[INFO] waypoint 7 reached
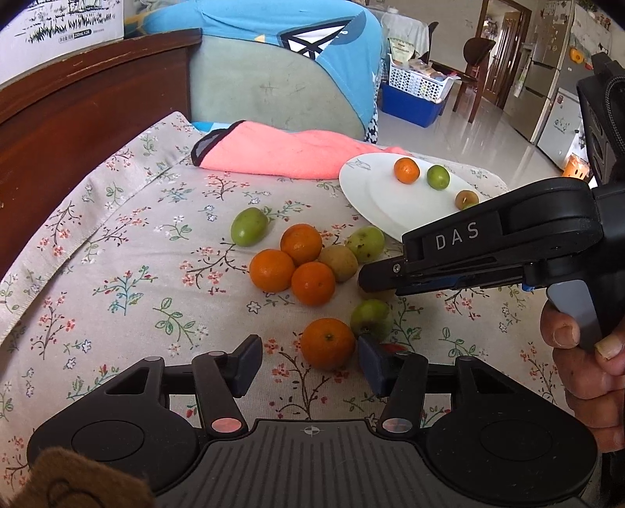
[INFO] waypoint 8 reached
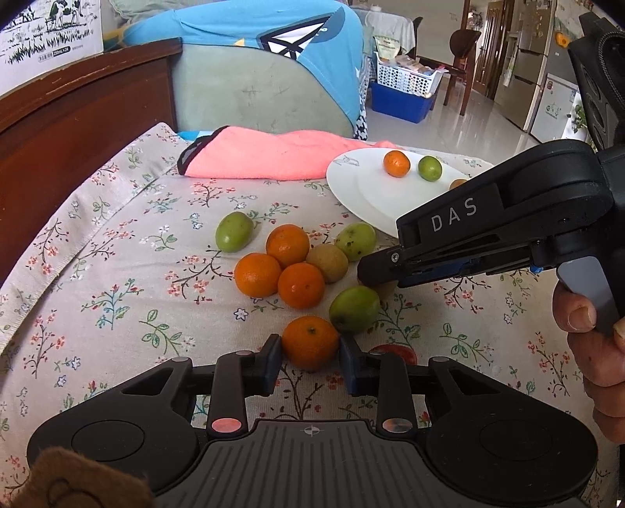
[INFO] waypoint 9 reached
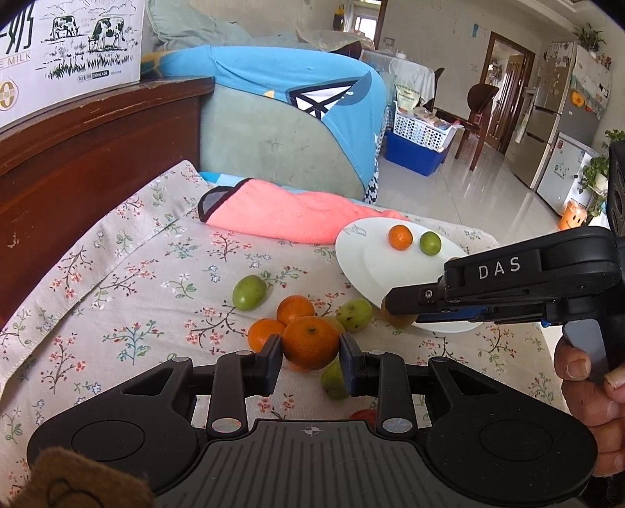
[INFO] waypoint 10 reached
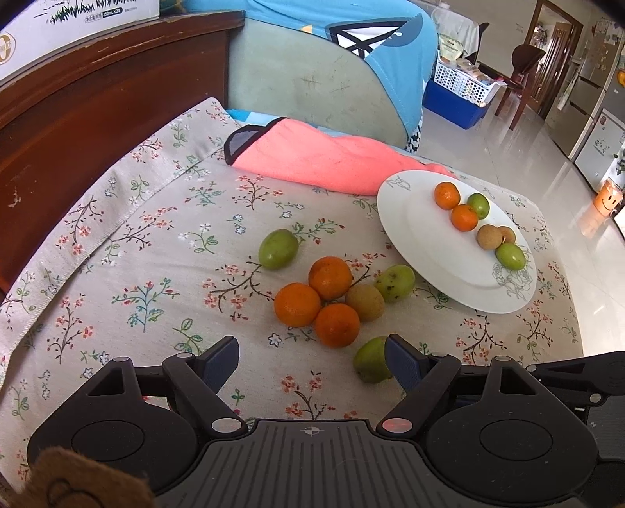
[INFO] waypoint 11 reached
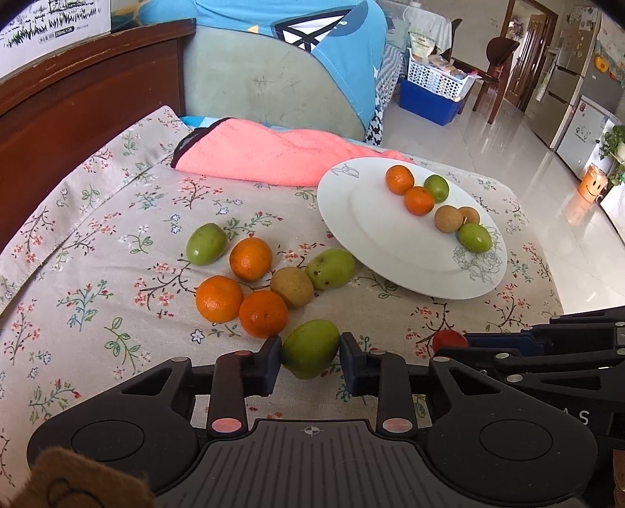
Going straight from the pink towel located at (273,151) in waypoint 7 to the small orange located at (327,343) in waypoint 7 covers 24.8 cm.
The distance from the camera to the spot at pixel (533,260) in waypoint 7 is 9.6 cm.
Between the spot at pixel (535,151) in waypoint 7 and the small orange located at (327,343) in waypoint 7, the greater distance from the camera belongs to the spot at pixel (535,151) in waypoint 7.
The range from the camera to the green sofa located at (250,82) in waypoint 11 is 38.4 cm.
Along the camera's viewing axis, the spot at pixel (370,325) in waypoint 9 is 26.7 cm out.
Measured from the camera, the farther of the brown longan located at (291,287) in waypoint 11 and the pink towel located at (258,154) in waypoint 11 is the pink towel.
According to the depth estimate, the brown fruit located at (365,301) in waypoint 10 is 20.3 cm from the camera.
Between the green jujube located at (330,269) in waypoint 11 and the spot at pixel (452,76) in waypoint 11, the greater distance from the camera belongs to the spot at pixel (452,76) in waypoint 11.
